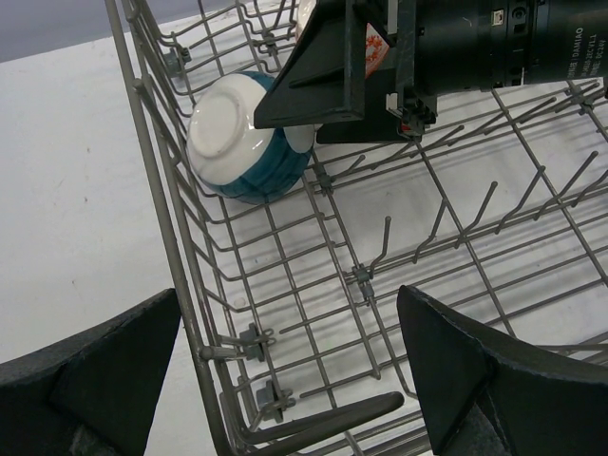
Question: Looking at the gripper, is the bowl located at (250,165) off to its left or its right? Answer in a sentence.
Answer: With respect to the fingers, the bowl located at (250,165) is located on the left.

Question: how much distance between gripper fingers and the dish rack located at (309,311)
Answer in a sentence.
Answer: Measured from the fingertips, the dish rack located at (309,311) is 21.1 centimeters away.

Question: Robot, how far forward along the gripper's axis is the bowl located at (250,165) from your fingertips? Answer in a sentence.
Answer: In the pointing direction, the distance still to close between the jaws and the bowl located at (250,165) is 16.2 centimeters.

